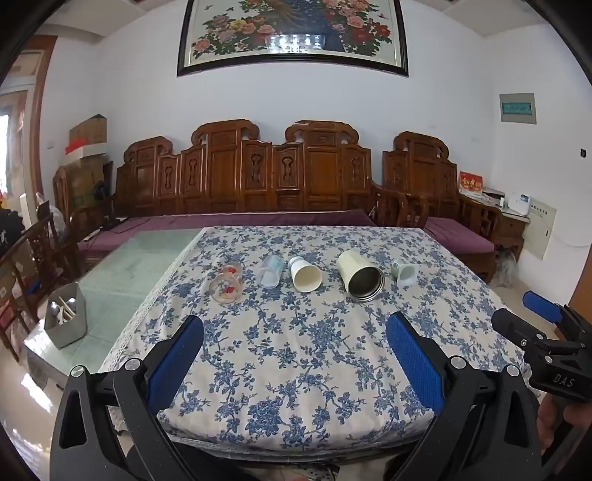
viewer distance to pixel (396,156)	1488mm
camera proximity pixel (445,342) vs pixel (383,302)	pixel (445,342)
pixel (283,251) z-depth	747mm
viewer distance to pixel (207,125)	1413mm
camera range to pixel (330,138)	1464mm
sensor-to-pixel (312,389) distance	307mm
